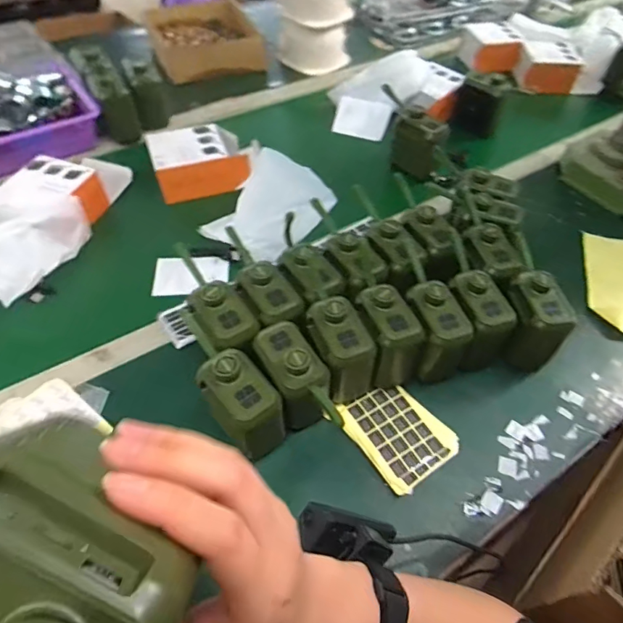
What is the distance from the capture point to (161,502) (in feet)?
0.506

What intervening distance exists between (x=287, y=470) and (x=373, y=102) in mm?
735

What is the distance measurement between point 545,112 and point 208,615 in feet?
3.915

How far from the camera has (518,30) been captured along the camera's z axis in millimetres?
1058

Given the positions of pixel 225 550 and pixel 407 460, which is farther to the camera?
pixel 407 460

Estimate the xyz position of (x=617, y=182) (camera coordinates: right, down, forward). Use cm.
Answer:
(51.9, -21.6, 75.4)

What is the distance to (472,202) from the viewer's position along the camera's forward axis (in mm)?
608

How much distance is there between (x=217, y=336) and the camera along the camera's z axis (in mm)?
478

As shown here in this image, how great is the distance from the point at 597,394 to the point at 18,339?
2.521 feet

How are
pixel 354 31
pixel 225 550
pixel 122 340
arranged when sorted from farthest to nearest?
1. pixel 354 31
2. pixel 122 340
3. pixel 225 550

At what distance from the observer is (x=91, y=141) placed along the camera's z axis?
0.833 metres

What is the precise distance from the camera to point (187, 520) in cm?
15.3

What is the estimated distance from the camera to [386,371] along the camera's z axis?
0.516m

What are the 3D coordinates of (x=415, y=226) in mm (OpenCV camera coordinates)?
(136, -107, 589)

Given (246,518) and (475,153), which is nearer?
(246,518)

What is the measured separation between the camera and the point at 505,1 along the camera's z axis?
1229mm

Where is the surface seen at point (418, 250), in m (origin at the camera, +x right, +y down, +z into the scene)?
(0.133, -0.072, 0.554)

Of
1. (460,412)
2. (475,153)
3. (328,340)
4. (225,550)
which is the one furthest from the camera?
(475,153)

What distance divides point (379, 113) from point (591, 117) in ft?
1.525

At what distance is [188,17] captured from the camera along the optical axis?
43.06 inches

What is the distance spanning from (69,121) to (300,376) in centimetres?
61.8

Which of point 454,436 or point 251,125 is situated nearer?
point 454,436

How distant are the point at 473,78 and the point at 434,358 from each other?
0.630 metres
